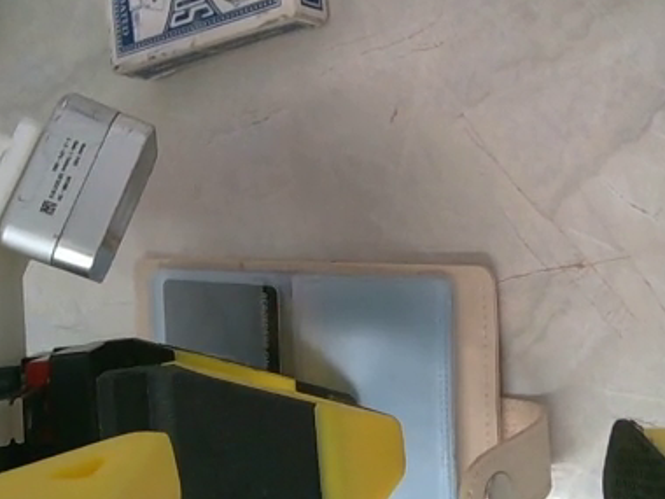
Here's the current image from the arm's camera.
Q1. In which direction and by how much should the end effector translate sideways to align with the card holder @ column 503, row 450?
A: 30 mm right
B: 30 mm left
A1. A

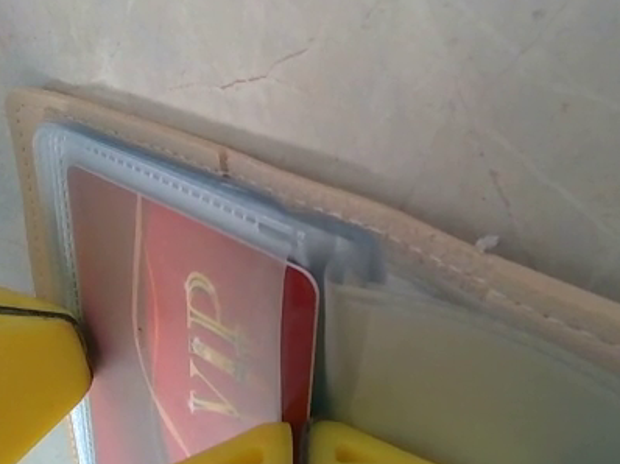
Q2. In which direction and by how much should the end effector translate sideways to align with the red credit card @ column 201, row 323? In mm, please.
A2. 17 mm left.

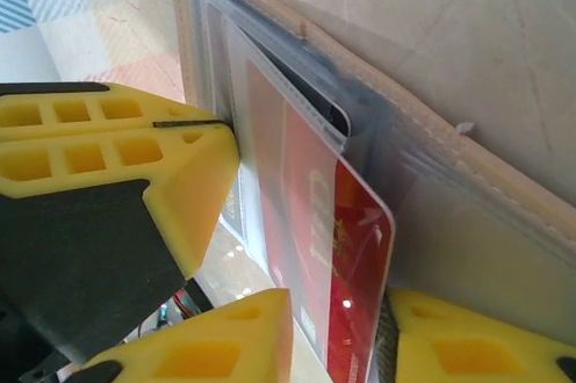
Q3. In which direction and by how much should the end effector translate sideways to align with the card holder @ column 487, row 241?
A: 26 mm left
B: 26 mm right
A3. B

